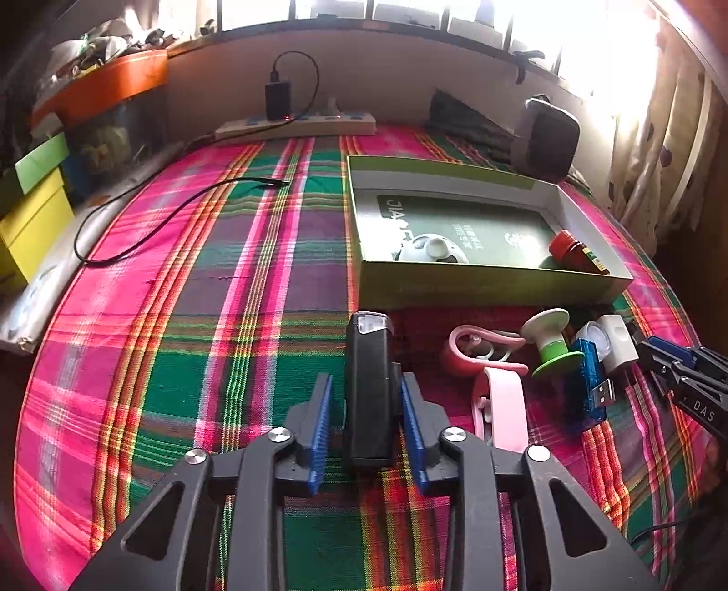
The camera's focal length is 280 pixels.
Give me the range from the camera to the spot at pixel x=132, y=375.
About 0.117 metres.
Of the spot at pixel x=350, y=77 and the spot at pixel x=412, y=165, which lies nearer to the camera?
The spot at pixel x=412, y=165.
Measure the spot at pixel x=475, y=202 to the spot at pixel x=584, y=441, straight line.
Looks like 0.230 metres.
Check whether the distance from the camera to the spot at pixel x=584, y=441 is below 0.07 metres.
No
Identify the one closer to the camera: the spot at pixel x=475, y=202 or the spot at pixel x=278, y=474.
The spot at pixel x=278, y=474 is the nearer one.
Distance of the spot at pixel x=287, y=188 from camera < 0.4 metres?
Yes
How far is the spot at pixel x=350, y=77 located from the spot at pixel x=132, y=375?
It's about 0.536 metres.
